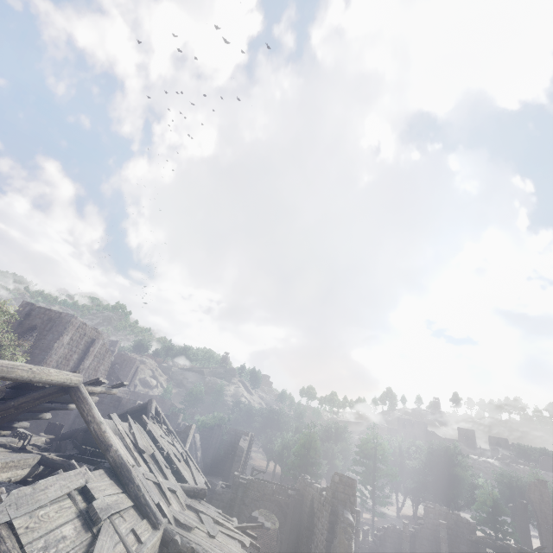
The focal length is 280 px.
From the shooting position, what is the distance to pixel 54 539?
16.0ft

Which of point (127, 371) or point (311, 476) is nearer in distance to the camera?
point (311, 476)

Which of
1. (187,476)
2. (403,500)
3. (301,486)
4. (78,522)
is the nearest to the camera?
(78,522)

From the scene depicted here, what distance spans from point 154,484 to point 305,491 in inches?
653

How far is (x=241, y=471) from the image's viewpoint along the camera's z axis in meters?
33.6

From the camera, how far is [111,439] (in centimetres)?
870

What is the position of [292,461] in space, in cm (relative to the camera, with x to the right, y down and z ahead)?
(184, 2138, 3189)

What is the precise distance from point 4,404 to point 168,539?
21.5 ft

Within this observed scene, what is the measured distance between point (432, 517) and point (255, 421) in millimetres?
54976

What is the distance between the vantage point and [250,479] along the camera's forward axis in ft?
72.2

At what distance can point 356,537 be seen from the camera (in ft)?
59.5

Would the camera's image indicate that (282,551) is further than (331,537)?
Yes

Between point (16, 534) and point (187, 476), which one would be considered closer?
point (16, 534)

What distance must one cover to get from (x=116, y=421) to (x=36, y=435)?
8.71 meters

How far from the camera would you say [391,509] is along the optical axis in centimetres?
5625

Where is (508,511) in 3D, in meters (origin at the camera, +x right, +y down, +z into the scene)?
(25.76, 26.05, 30.70)

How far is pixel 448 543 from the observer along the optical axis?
26.0m

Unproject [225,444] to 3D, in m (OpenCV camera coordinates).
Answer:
(-7.38, 24.12, 39.69)

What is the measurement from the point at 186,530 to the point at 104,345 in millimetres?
31663

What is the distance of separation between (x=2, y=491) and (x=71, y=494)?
172 cm

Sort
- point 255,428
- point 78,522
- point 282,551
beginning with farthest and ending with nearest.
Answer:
point 255,428 > point 282,551 > point 78,522

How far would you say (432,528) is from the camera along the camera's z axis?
2648 cm

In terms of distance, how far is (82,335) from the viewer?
3025cm
